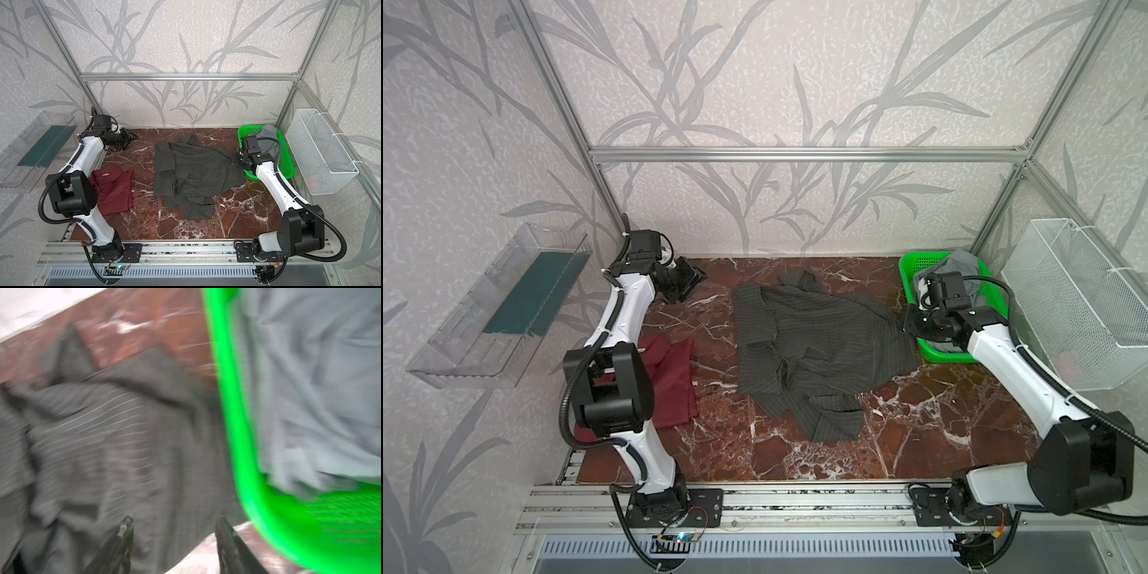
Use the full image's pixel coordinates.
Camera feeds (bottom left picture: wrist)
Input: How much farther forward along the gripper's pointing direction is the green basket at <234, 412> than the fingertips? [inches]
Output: Approx. 2.9 in.
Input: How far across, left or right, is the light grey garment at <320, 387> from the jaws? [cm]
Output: From here, 15.7 cm to the right.
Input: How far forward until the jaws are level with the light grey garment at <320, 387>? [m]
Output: 0.106 m forward.
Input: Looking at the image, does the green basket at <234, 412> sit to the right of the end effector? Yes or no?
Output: yes
